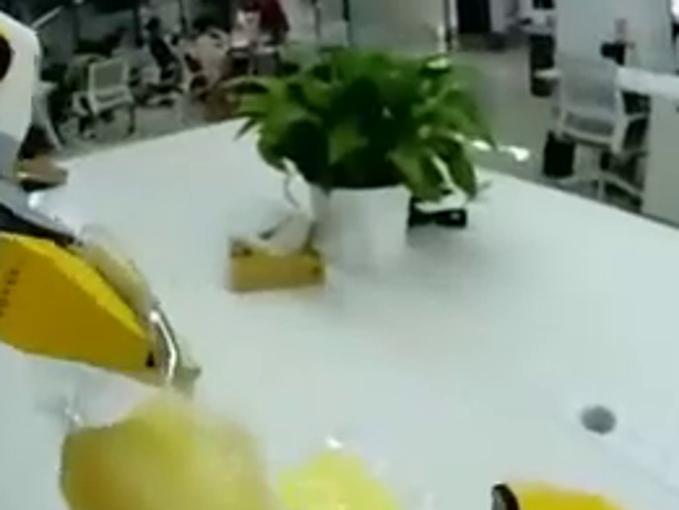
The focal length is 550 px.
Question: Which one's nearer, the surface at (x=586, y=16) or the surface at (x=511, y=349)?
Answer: surface at (x=511, y=349)

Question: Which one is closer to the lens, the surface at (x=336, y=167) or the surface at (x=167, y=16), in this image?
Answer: surface at (x=336, y=167)

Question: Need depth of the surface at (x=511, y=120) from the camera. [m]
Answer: 4.99

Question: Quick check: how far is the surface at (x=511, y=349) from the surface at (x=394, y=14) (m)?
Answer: 5.67

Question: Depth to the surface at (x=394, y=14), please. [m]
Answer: 5.59

